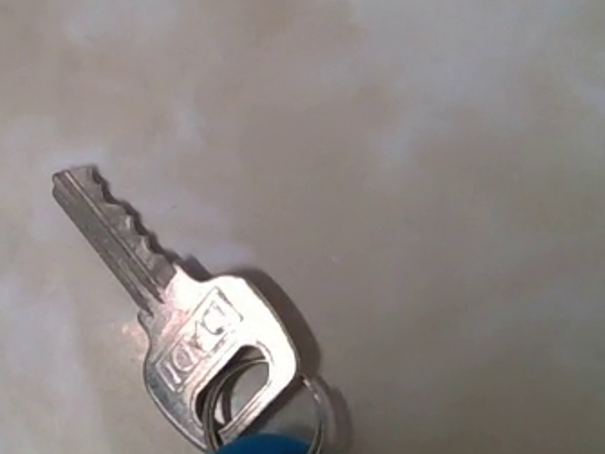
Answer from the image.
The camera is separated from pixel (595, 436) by 3.3 inches.
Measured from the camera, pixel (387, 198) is 3.8 inches away.
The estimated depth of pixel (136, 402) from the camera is 4.2 inches.
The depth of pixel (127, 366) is 4.3 inches.
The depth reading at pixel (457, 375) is 3.6 inches.
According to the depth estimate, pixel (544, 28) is 3.6 inches from the camera.
